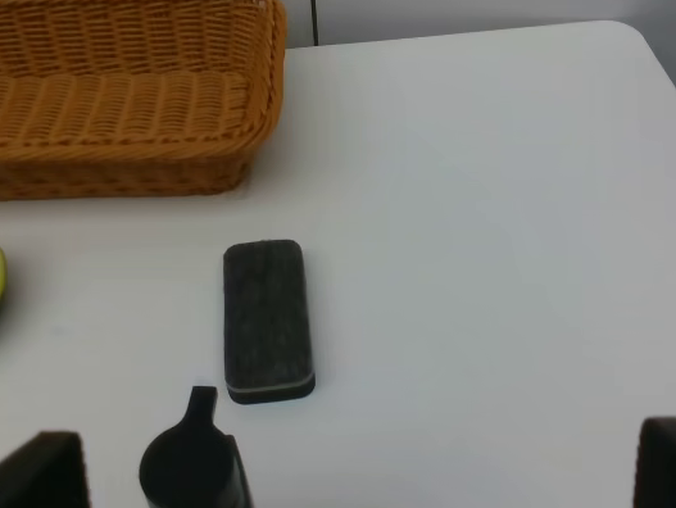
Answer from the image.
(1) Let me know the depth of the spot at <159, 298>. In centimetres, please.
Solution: The spot at <159, 298> sits about 48.0 cm away.
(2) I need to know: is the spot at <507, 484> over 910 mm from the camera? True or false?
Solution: false
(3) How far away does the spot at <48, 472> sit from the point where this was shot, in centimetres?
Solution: The spot at <48, 472> sits about 10.4 cm away.
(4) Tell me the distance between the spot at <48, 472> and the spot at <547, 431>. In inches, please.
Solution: My estimate is 13.6 in.
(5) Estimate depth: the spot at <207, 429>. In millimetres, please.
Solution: Looks like 264 mm.
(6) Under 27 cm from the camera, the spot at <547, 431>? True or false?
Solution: false
